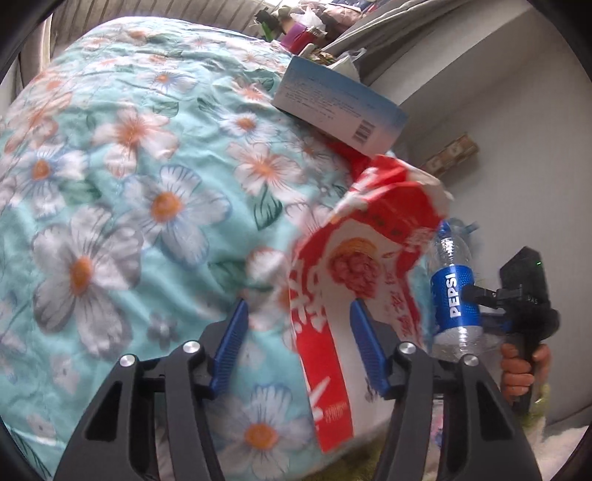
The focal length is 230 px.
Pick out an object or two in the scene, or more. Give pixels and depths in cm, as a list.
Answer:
- pale blue carton (340, 107): 21.9 cm
- Pepsi bottle (455, 288): 20.4 cm
- floral bedspread (129, 185): 10.4 cm

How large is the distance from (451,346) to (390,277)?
0.11 metres

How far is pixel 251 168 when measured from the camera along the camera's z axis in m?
0.17

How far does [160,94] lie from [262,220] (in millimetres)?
155

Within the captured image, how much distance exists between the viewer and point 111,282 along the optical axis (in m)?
0.08

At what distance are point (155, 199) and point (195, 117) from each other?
9.3 cm

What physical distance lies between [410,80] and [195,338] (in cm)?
164.5

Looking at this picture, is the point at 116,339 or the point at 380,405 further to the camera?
the point at 380,405

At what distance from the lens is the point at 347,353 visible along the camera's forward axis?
14.6 cm

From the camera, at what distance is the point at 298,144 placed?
8.75 inches

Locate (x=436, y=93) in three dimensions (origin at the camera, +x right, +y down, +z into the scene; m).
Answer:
(0.946, -1.049, 1.049)

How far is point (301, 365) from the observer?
12.2cm

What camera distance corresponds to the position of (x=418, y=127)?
1.39 m

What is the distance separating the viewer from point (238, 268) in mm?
127

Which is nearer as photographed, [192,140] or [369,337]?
[369,337]

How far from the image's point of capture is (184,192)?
4.92 inches

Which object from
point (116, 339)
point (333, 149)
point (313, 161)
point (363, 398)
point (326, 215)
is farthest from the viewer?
point (333, 149)

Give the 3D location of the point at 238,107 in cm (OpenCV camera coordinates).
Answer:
(-5.9, -14.5, 19.5)
